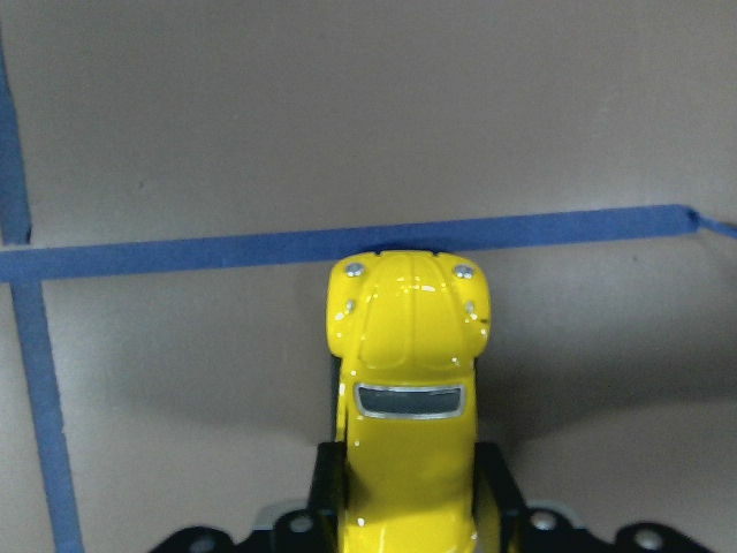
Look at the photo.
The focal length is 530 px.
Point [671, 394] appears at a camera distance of 7 inches.
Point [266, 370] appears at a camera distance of 7 inches.
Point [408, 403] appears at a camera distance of 6 inches.
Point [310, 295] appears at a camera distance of 7 inches.
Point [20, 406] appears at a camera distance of 7 inches.
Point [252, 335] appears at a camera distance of 7 inches.
